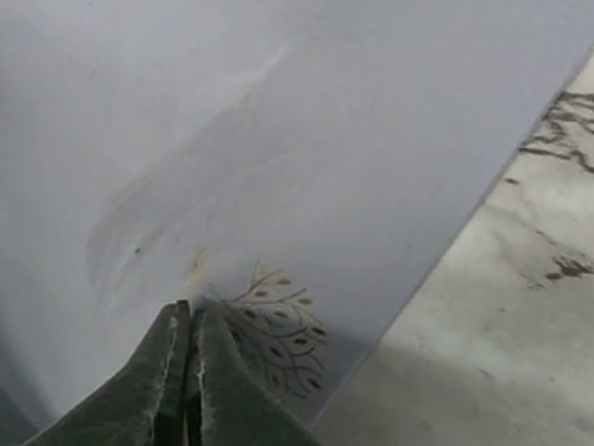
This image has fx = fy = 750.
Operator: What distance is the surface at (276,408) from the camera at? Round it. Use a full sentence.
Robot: Seen from the camera, the surface at (276,408) lies at a depth of 9 cm.
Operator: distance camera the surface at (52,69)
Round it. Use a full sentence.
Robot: In camera coordinates, the surface at (52,69) has a depth of 16 cm.
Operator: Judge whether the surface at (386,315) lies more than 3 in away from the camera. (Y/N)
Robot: Y
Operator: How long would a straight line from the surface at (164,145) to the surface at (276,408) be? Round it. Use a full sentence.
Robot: The distance of the surface at (164,145) from the surface at (276,408) is about 7 cm.
